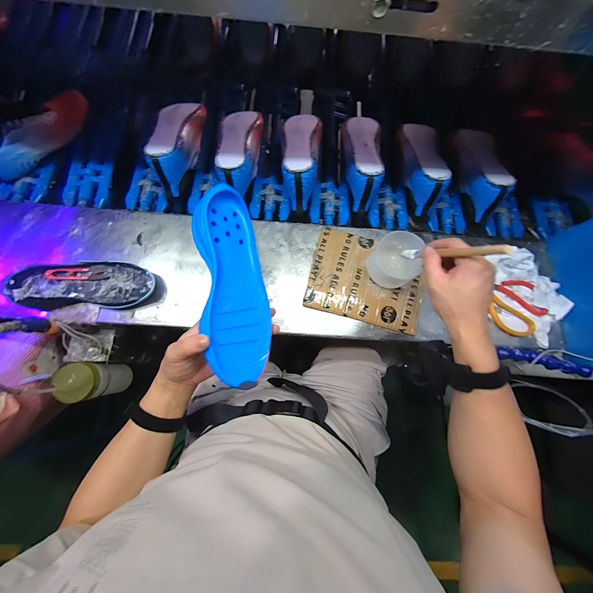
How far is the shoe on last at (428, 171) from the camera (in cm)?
57.5
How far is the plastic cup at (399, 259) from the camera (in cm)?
49.1
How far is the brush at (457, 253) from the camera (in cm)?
34.3
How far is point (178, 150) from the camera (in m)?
0.53
